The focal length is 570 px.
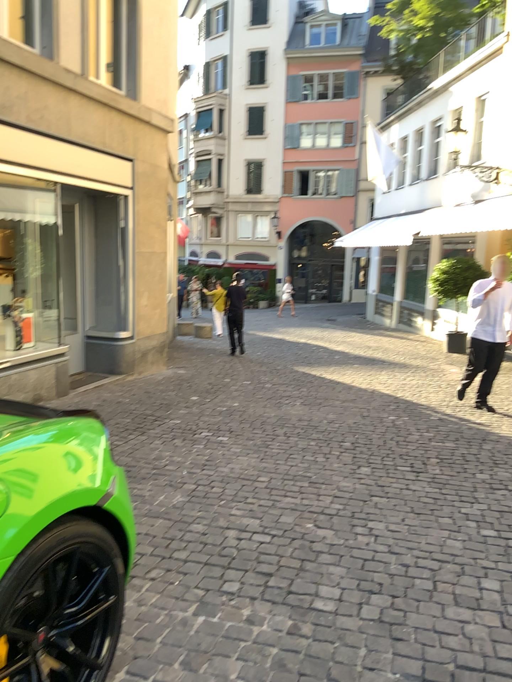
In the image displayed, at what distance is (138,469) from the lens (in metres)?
4.06

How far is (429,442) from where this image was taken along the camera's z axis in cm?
486

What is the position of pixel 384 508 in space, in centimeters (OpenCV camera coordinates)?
(83, 113, 365)

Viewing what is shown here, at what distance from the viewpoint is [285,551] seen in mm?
2992

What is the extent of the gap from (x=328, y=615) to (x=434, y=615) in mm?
459

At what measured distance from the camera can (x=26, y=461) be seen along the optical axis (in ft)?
5.12

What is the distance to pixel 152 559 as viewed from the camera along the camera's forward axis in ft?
9.36

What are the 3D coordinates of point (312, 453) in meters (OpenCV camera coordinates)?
(0.46, 0.96, 4.55)

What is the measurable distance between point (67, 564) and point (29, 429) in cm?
43

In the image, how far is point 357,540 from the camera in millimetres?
3160

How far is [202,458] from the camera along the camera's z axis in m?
4.32

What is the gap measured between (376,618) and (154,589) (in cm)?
99

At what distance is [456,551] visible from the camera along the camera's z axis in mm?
3016

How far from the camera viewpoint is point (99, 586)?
1.90 meters

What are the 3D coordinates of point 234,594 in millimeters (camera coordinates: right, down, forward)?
(-91, 1175, 2562)
